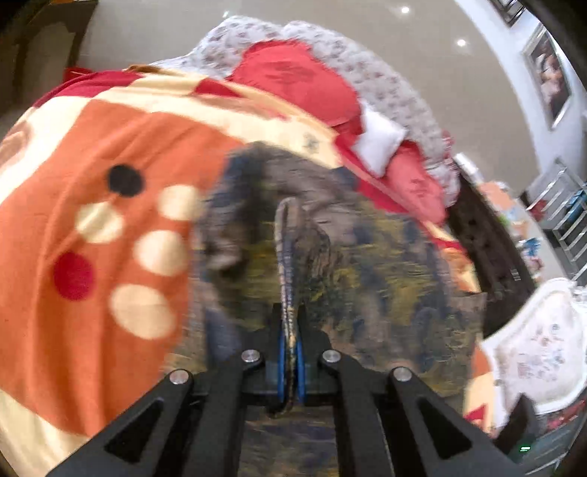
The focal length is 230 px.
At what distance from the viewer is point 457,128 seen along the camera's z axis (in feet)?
3.286

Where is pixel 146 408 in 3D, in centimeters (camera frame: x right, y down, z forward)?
(-4.5, 5.1, 4.4)

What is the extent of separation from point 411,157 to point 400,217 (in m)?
0.662

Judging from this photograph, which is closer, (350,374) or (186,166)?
(350,374)

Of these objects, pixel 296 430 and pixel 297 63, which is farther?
pixel 297 63

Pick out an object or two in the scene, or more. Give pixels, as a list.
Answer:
- white chair (537,340)
- garment (332,265)

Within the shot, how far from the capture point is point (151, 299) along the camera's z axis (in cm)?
11.8

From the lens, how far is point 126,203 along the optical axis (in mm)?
130

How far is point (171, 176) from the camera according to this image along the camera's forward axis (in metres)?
0.159

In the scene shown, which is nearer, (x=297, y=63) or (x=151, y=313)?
(x=151, y=313)

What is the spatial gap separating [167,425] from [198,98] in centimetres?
33.2

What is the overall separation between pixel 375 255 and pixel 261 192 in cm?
14.0

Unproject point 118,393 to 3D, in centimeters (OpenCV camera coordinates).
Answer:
(-9.5, 8.3, 7.5)

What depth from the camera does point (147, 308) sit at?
11.3 centimetres

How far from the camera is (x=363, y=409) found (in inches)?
1.99

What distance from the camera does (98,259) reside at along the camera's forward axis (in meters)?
0.103

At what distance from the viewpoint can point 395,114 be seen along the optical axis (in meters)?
0.733
